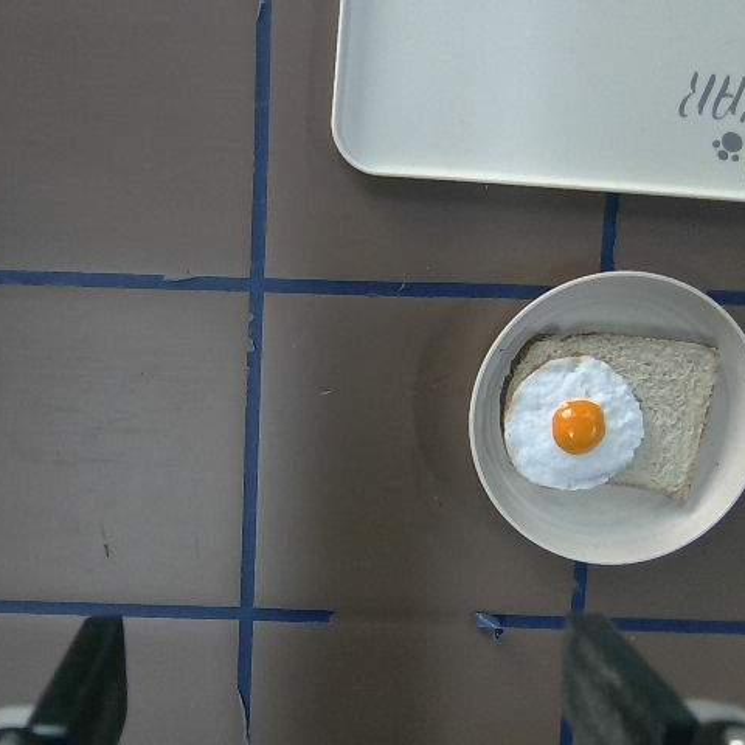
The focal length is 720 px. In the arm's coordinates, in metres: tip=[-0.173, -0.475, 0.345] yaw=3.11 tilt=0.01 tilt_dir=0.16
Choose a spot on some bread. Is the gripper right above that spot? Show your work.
Bread: pixel (669, 373)
Going straight down, the gripper lands at: (305, 402)
Offset right in the image ≈ 0.246 m
Offset up in the image ≈ 0.022 m
Image right, in the arm's axes = (cos(yaw), sin(yaw)) = (cos(3.11), sin(3.11)) = (-1.000, 0.032)
Image up, in the arm's axes = (-sin(yaw), cos(yaw)) = (-0.032, -1.000)
Move = offset right × image right + offset up × image up = 0.246 × (-1.000, 0.032) + 0.022 × (-0.032, -1.000) = (-0.247, -0.014) m
New position = tip + move = (-0.173, -0.475) + (-0.247, -0.014) = (-0.420, -0.489) m
Distance to move = √((-0.247)² + (-0.014)²) = 0.247 m
Lined up (within 0.02 m)? 0.247 ≥ 0.02, so no
